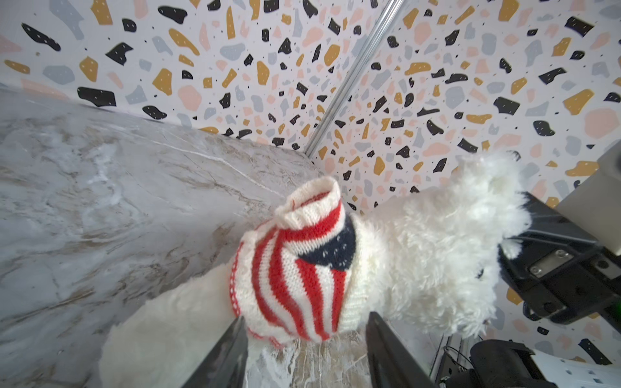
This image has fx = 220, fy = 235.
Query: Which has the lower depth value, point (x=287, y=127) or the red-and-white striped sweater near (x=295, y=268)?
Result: red-and-white striped sweater near (x=295, y=268)
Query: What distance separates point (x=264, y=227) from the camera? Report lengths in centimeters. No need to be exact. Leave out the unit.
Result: 13
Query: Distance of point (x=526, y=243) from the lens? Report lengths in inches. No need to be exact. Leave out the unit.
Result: 7
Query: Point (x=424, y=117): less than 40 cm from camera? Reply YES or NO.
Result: NO
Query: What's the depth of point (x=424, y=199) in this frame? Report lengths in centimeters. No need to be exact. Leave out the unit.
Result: 16
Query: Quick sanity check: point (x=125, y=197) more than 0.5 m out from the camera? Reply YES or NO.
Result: NO
